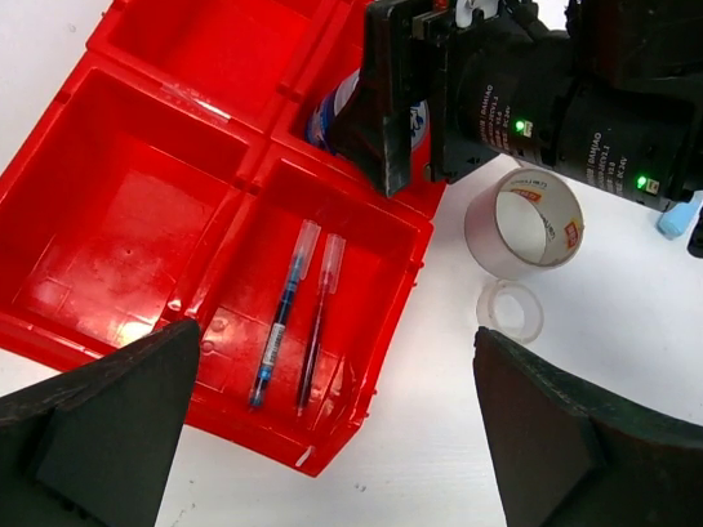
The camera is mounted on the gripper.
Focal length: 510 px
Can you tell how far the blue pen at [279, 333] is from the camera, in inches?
It's 14.3 in away.
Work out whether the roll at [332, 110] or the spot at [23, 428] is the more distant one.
That's the roll at [332, 110].
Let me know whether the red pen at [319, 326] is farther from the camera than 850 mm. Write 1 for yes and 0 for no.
0
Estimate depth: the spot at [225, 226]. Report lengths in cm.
30.4 cm, roughly.
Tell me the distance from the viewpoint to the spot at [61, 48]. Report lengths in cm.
Somewhere near 37.8 cm.
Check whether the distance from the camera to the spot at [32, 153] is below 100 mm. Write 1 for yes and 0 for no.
0
